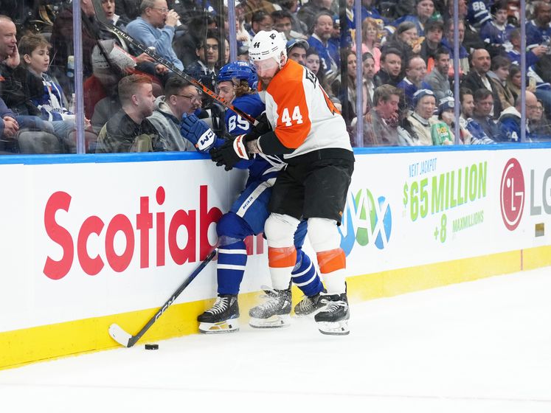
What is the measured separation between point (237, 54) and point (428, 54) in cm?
307

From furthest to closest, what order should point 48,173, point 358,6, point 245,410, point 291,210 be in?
point 358,6, point 291,210, point 48,173, point 245,410

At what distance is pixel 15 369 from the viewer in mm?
6896

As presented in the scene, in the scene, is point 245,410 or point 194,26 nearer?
point 245,410

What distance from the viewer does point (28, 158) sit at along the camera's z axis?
708cm

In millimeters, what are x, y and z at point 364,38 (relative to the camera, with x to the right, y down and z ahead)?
(520, -986, 11337)

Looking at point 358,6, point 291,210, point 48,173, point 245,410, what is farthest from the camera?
point 358,6

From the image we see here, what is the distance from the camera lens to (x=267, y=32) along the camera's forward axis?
27.0ft

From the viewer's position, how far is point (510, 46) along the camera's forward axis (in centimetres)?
1368

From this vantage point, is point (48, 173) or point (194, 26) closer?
point (48, 173)

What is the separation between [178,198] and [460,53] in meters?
4.84

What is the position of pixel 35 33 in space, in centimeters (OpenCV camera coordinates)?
(-98, -70, 786)

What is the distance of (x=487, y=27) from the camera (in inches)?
528

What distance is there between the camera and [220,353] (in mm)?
7617

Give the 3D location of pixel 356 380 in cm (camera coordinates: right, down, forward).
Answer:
(28, 60, 663)

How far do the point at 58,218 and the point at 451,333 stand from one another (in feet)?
6.70

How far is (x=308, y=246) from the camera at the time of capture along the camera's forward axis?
32.2 feet

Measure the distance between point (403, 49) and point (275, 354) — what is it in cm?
476

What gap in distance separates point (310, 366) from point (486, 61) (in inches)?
258

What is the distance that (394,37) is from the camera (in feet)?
38.9

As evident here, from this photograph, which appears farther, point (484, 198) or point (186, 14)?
point (484, 198)

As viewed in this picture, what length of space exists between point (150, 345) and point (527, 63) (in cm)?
675

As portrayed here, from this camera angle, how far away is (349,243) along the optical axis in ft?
33.6
